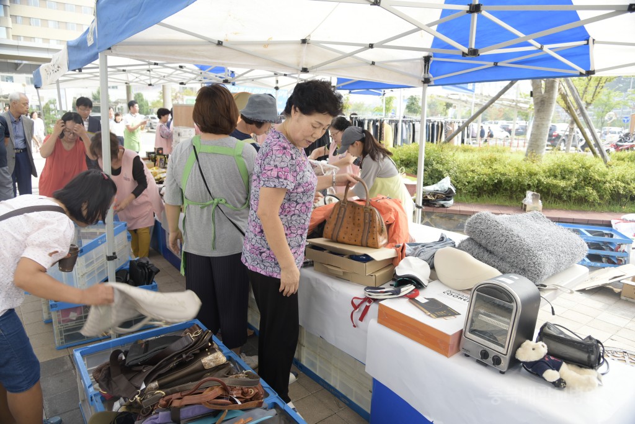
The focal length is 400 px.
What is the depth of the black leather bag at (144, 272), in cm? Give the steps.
Edges: (128, 271), (159, 271)
True size ≈ 26.5 cm
Size in the image = 159 − 128 = 31 px
Depth = focal length × true size ÷ size in the image = 400 × 26.5 ÷ 31 = 341.9 cm
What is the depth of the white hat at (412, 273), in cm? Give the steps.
Edges: (394, 272), (430, 272)
True size ≈ 19.9 cm
Size in the image = 430 − 394 = 36 px
Depth = focal length × true size ÷ size in the image = 400 × 19.9 ÷ 36 = 221.1 cm
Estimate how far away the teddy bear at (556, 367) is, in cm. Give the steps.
Edges: (517, 348), (593, 388)
True size ≈ 31.3 cm
Size in the image = √((593 − 517)² + (388 − 348)²) = 86 px
Depth = focal length × true size ÷ size in the image = 400 × 31.3 ÷ 86 = 145.6 cm
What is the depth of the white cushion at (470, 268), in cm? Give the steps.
Edges: (435, 254), (501, 274)
True size ≈ 37.2 cm
Size in the image = √((501 − 435)² + (274 − 254)²) = 69 px
Depth = focal length × true size ÷ size in the image = 400 × 37.2 ÷ 69 = 215.7 cm
